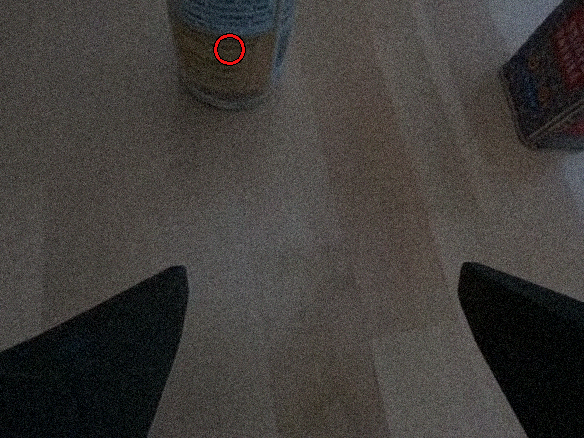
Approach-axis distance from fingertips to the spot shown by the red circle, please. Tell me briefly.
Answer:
About 0.091 m.
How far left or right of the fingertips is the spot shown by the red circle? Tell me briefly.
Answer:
My estimate is 0.035 m to the left.
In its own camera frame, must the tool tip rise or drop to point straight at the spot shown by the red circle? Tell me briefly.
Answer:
The gripper should go up.
